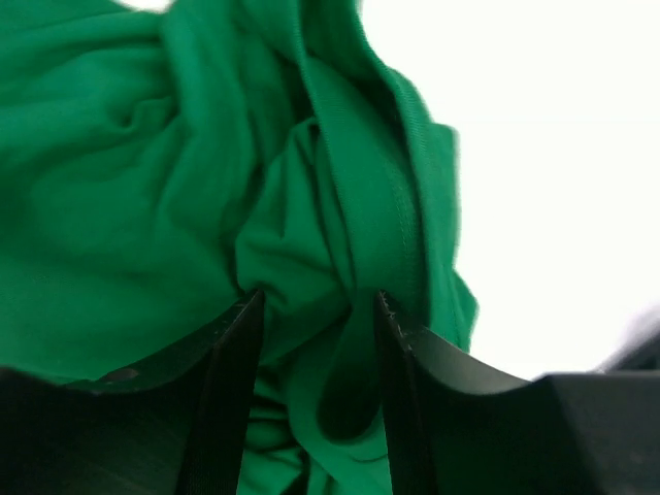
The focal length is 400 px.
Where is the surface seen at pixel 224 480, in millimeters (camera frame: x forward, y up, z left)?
(102, -59, 29)

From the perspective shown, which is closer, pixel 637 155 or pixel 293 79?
pixel 293 79

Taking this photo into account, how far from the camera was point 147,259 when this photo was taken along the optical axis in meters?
0.148

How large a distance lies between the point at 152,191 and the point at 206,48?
55 millimetres

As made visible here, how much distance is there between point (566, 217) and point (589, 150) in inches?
2.01

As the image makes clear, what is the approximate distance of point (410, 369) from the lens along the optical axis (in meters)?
0.079

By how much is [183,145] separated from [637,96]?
0.334 metres

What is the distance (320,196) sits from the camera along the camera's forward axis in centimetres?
14.8

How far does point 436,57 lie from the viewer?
220 mm

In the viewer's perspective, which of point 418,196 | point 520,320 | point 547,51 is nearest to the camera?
point 418,196

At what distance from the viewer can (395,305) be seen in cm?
12.3

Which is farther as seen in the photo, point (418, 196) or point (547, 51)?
point (547, 51)

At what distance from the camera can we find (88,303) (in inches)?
5.79

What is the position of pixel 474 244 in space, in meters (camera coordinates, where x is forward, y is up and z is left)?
(0.262, 0.004, -0.090)

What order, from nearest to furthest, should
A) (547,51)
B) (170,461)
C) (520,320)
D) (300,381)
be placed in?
(170,461), (300,381), (547,51), (520,320)

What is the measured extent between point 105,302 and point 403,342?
11.6 cm

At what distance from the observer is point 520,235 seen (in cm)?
27.9

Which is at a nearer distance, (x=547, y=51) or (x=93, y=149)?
(x=93, y=149)

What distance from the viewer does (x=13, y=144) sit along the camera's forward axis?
132 mm

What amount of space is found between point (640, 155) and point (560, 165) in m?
0.096

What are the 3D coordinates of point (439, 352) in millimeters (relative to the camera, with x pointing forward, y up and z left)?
(83, -21, -21)

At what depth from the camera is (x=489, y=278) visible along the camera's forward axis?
10.82 inches
